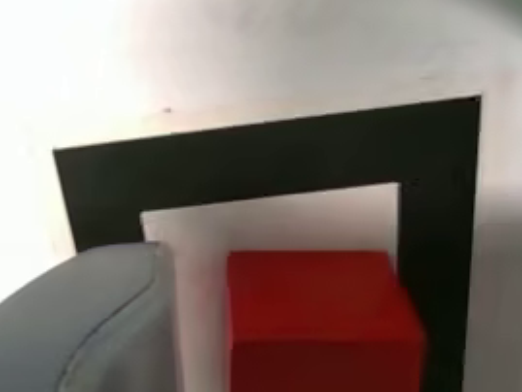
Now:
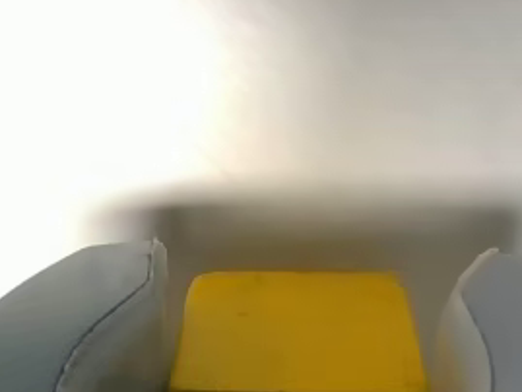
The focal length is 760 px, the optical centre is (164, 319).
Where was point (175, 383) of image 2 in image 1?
moved
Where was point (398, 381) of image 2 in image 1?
moved
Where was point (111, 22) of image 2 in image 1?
out of view
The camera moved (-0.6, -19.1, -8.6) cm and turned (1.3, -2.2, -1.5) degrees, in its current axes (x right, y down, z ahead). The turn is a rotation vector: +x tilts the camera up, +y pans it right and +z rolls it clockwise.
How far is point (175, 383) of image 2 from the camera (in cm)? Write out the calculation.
In image 1: it moved, so can't triangulate
Depth ≈ 11.8 cm
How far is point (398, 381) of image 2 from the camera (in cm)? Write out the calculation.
In image 1: it moved, so can't triangulate
Depth ≈ 11.4 cm
